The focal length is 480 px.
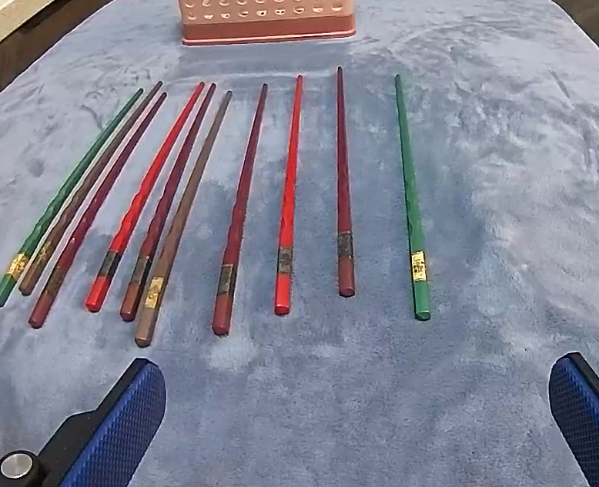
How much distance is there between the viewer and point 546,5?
0.551m

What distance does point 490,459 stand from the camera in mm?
174

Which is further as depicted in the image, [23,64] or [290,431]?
[23,64]

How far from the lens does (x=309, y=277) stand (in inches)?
9.88

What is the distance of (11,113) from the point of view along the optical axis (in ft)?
1.356

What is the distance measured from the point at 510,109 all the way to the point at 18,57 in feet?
2.090

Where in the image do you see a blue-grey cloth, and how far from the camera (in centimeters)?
[549,214], 26.6 centimeters

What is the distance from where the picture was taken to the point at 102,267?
0.259 meters

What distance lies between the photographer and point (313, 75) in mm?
400

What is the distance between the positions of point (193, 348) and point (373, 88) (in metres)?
0.261

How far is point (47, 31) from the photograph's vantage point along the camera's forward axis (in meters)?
0.614

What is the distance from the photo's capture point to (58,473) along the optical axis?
2.83 inches

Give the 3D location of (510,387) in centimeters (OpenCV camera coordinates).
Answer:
(9.4, 6.7, 19.5)

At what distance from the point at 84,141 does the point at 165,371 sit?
232mm

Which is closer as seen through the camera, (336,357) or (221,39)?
(336,357)

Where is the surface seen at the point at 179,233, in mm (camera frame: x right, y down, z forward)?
(-71, -5, 275)

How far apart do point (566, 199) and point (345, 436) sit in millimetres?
206

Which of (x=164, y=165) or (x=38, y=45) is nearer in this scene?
(x=164, y=165)
